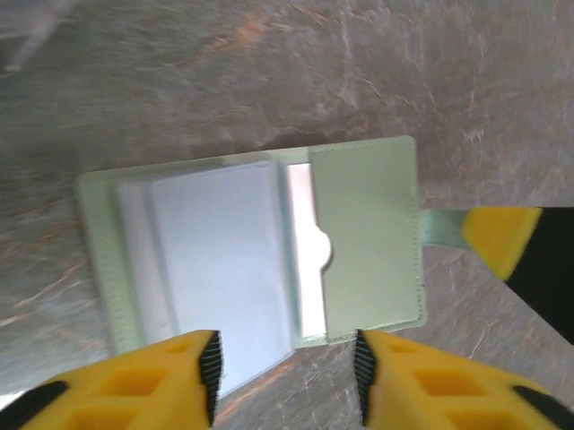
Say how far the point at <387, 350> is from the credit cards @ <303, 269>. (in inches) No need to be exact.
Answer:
4 in
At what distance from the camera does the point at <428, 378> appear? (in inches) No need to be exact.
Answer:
3 in
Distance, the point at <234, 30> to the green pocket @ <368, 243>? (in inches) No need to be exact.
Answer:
5 in
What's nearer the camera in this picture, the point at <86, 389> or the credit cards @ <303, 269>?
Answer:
the point at <86, 389>
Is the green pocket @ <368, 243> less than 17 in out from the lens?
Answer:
yes
